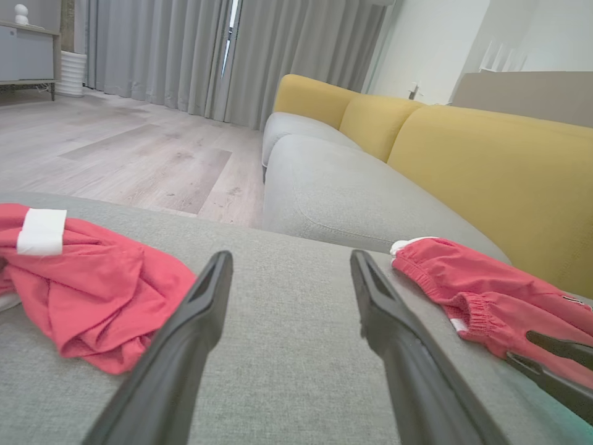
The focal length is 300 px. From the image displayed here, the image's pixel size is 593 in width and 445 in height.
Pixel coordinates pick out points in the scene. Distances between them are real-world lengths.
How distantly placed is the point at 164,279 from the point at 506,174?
95.6 centimetres

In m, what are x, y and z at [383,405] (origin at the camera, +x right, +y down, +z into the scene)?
(0.059, 0.124, 0.197)

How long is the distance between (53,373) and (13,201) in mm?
269

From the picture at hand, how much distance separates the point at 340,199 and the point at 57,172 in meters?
1.224

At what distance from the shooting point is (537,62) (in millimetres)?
1536

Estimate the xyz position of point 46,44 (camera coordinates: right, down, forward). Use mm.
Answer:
(-1751, -1252, 2039)

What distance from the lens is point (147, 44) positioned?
307.3 centimetres

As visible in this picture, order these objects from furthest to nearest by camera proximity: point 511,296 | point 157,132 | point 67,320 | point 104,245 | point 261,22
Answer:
point 261,22 > point 157,132 > point 511,296 > point 104,245 > point 67,320

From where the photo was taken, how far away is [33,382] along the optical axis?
151 mm

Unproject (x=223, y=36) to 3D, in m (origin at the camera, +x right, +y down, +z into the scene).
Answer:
(-0.751, -1.911, 3.122)

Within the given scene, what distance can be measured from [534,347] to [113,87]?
3.939 m

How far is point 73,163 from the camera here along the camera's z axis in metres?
1.342

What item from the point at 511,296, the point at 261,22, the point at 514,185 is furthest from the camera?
the point at 261,22

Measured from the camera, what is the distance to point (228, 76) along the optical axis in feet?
10.708

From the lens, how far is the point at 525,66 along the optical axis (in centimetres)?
160.2

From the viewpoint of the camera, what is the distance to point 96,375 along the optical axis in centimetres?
16.5

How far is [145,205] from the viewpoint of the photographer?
1.164 meters

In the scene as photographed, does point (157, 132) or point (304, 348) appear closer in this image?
point (304, 348)

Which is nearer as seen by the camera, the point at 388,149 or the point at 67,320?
the point at 67,320

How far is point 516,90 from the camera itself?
1.303 metres

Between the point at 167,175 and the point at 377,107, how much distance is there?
52.03 inches

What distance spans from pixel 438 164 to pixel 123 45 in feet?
11.027

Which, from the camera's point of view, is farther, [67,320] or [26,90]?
[26,90]
